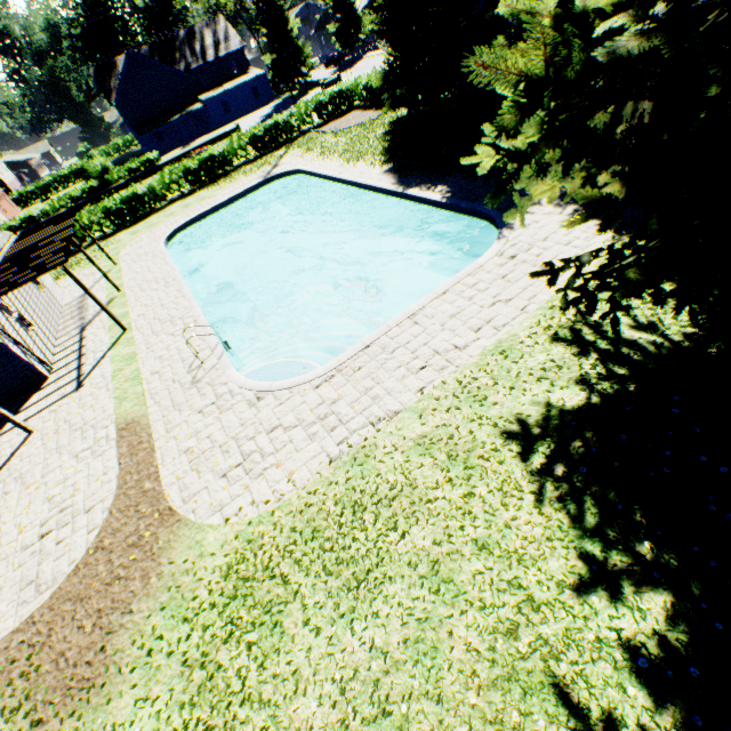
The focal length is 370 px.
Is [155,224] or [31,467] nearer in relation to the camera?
[31,467]

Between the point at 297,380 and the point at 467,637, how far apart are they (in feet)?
20.9

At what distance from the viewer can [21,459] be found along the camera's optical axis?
35.6 ft

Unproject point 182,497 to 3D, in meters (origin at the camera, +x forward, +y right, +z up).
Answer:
(7.98, -4.00, -2.88)

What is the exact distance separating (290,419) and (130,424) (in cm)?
526

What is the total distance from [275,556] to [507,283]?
324 inches

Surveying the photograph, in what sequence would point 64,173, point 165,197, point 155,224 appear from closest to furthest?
point 155,224
point 165,197
point 64,173

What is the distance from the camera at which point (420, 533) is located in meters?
5.94

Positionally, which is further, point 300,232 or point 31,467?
point 300,232

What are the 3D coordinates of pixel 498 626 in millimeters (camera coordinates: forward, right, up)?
(4836, 1761, -3453)

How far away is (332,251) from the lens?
19750 millimetres

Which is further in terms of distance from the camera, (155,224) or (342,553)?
(155,224)

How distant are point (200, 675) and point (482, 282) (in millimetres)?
9963

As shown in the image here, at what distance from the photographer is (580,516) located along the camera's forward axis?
5.41 metres

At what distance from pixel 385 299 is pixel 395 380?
6.78m

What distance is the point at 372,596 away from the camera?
18.1 feet

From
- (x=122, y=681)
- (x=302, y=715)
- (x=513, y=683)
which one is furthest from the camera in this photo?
(x=122, y=681)

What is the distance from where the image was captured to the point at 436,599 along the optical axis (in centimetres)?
526

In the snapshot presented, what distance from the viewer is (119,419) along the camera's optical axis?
10711 millimetres

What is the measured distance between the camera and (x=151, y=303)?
15992 millimetres

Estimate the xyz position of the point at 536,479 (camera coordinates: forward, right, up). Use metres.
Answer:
(5.97, 2.79, -1.86)

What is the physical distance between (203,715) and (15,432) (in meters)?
11.8

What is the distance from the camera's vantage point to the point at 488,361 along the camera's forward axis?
314 inches
